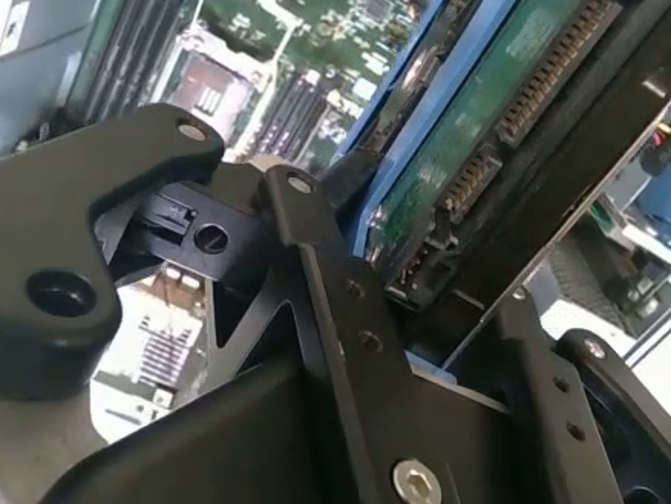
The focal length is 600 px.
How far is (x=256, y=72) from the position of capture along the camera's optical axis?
1.445ft

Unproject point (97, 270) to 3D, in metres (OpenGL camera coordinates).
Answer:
(-0.027, -0.002, -0.072)

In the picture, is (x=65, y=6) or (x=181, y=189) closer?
(x=181, y=189)

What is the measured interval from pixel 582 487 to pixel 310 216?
0.189 feet

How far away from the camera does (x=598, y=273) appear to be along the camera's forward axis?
1.343 ft

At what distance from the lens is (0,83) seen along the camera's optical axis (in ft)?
1.121

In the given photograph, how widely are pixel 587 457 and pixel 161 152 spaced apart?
77 mm

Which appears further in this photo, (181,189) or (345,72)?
(345,72)

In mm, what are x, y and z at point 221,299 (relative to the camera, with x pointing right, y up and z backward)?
(-20, -8, -107)

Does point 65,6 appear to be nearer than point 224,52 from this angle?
Yes

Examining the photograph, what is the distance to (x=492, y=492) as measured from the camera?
77mm

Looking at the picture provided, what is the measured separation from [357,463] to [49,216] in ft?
0.153

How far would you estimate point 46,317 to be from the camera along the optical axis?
0.211 ft

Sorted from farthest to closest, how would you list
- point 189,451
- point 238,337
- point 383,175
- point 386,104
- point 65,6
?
point 65,6, point 386,104, point 383,175, point 238,337, point 189,451

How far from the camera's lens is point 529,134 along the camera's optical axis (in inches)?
3.67

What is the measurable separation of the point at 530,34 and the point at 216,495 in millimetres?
81

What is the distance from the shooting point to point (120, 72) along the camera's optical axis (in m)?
0.451

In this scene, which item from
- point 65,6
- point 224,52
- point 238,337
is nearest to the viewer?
point 238,337

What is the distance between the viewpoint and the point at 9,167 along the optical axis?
0.080 m

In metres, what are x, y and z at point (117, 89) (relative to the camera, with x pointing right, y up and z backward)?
(-0.162, 0.122, -0.458)

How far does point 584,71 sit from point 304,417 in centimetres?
6.4

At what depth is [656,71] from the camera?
0.274ft

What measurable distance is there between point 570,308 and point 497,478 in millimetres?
300
